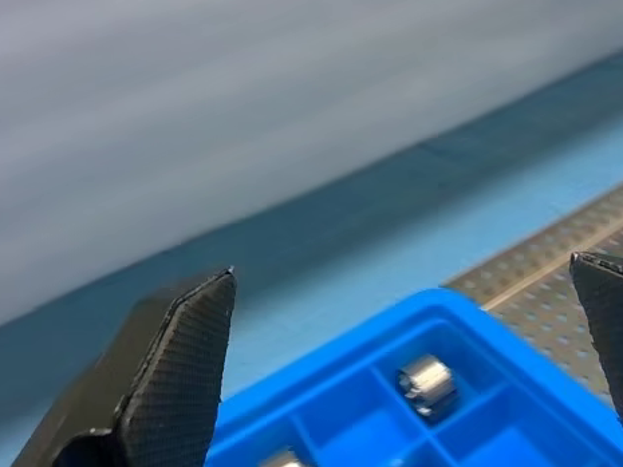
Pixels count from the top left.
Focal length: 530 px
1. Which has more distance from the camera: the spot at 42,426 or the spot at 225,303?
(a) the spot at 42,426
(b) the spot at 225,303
(b) the spot at 225,303
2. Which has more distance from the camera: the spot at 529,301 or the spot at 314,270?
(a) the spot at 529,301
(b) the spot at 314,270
(b) the spot at 314,270
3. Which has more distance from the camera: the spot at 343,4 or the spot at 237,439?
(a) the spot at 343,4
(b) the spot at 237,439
(a) the spot at 343,4
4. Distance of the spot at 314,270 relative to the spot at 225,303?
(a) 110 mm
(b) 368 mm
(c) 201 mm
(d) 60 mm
(b) 368 mm
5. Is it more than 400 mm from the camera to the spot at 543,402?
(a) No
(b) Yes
(a) No
